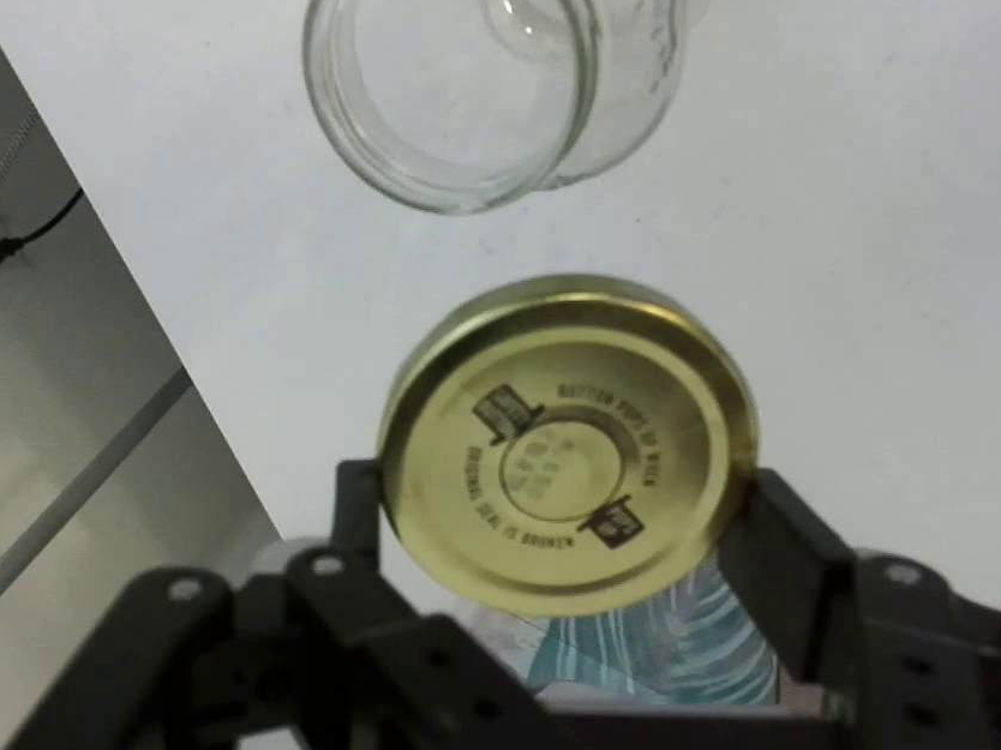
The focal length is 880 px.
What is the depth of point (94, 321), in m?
1.030
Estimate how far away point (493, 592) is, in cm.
16.4
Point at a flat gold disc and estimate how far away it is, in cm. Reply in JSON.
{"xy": [564, 443], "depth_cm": 15.2}
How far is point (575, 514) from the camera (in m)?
0.157
